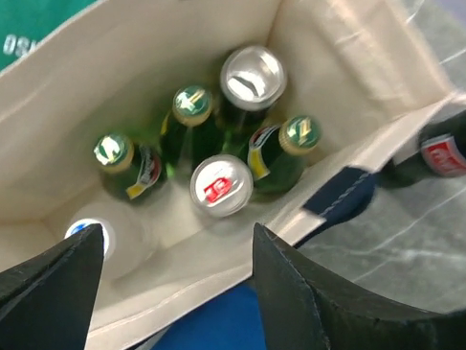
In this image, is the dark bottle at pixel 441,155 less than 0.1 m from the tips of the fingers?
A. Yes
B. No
B.
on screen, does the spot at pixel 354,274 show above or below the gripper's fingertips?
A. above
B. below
B.
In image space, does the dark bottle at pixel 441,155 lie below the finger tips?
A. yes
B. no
B.
